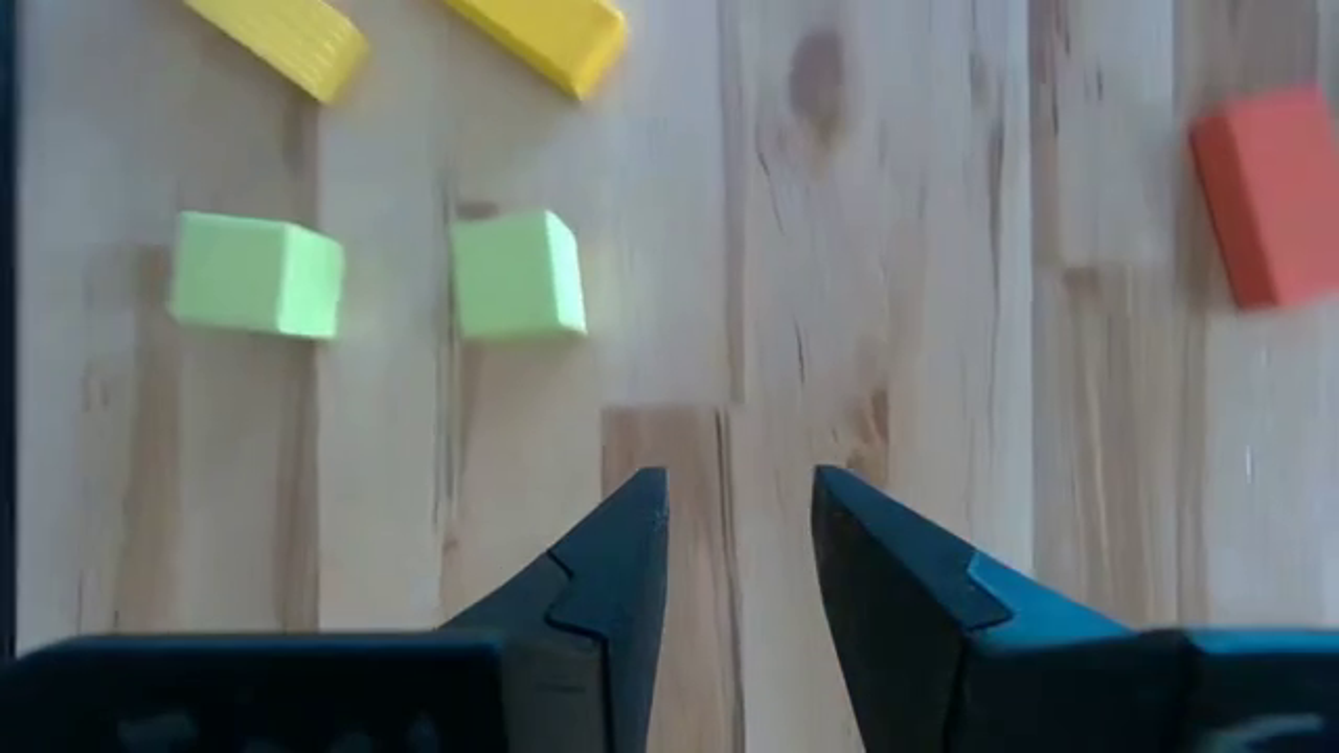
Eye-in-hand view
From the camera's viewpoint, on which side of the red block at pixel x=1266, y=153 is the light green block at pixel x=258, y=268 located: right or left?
Left.
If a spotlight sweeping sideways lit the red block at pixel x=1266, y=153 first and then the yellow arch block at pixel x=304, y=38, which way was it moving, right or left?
Left.
